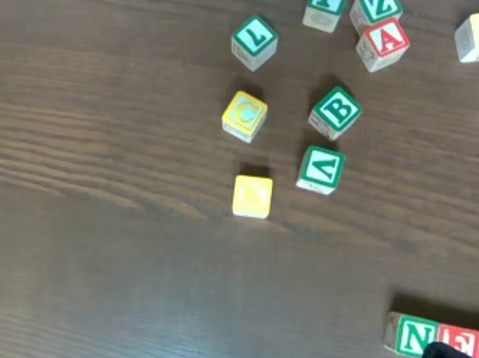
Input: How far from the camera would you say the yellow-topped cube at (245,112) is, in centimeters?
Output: 39.8
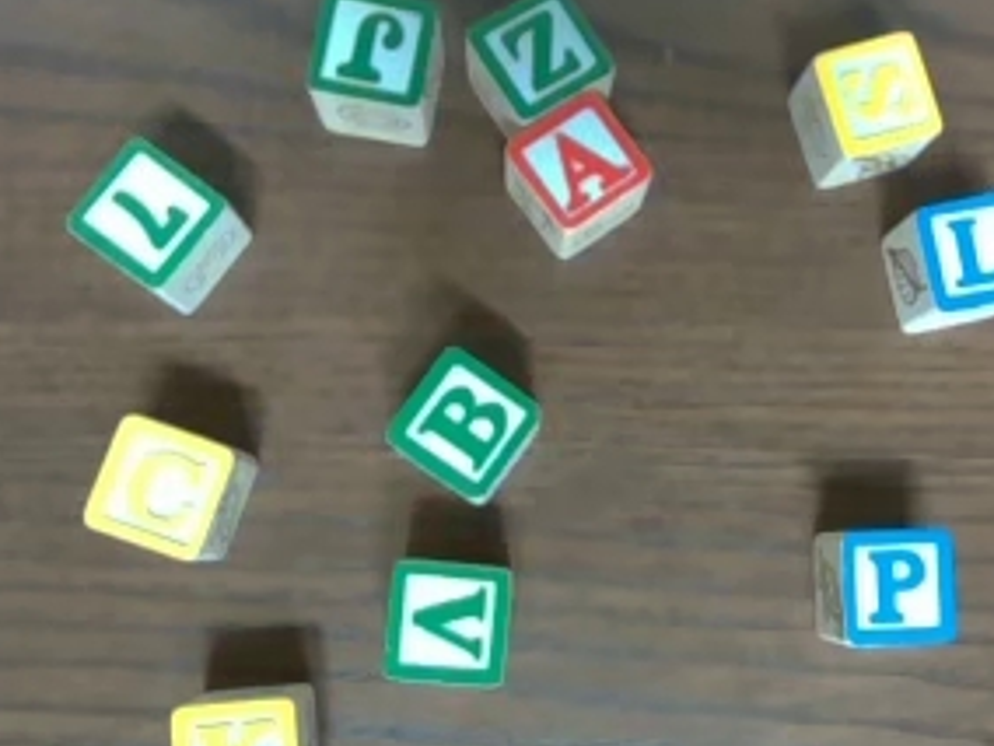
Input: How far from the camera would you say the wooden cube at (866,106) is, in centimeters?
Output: 30.9
